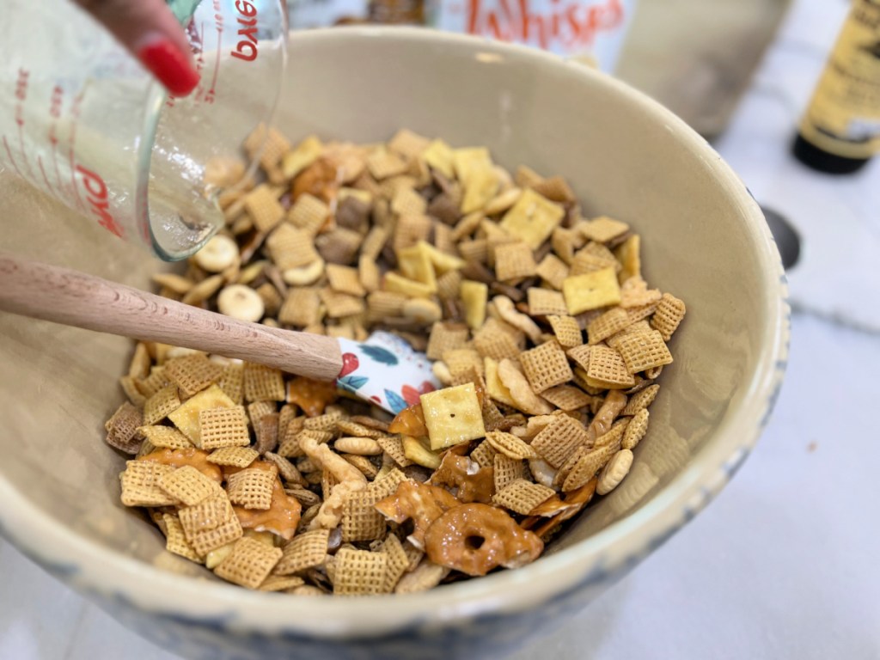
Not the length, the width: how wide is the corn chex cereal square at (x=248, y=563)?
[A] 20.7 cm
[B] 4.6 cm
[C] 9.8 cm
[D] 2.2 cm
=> [D] 2.2 cm
